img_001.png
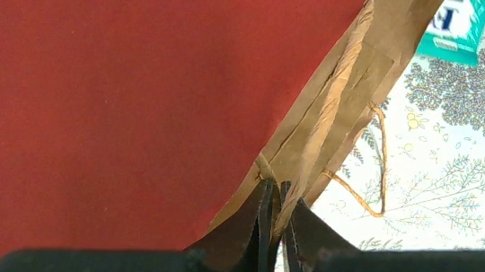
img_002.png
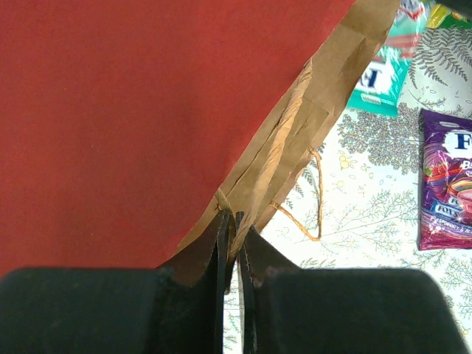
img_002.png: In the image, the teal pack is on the right.
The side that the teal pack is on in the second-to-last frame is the right.
